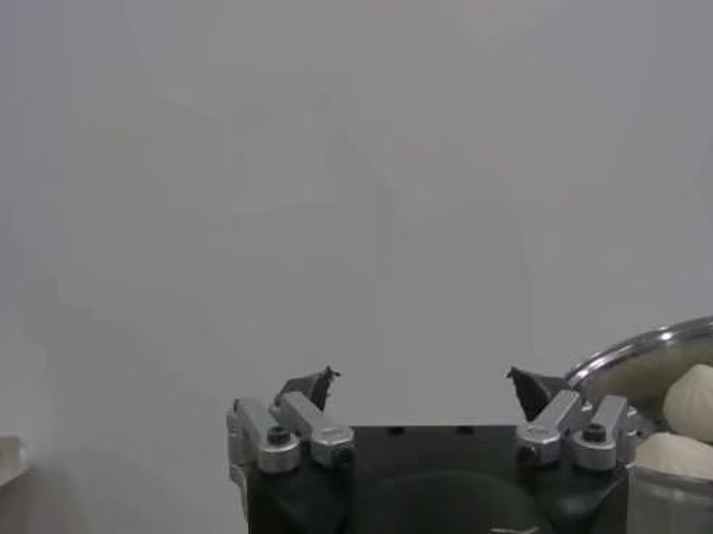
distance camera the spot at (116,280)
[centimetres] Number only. 64.2
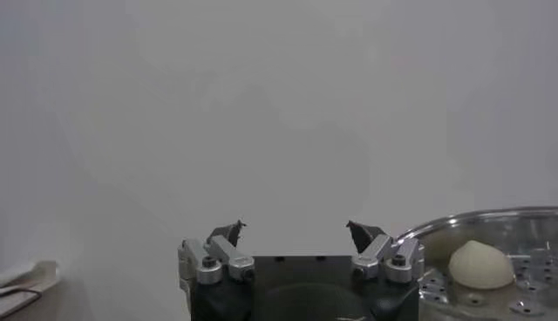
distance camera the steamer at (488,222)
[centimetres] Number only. 44.2
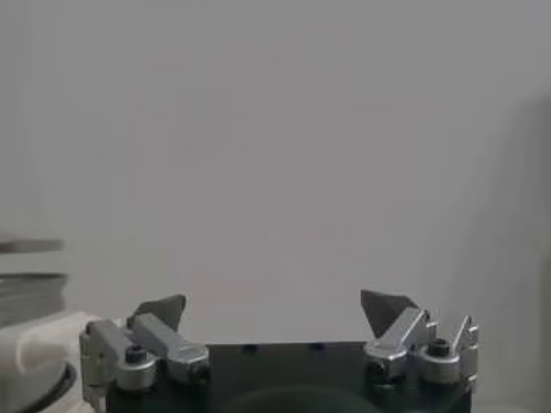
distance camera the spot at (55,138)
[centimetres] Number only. 63.2
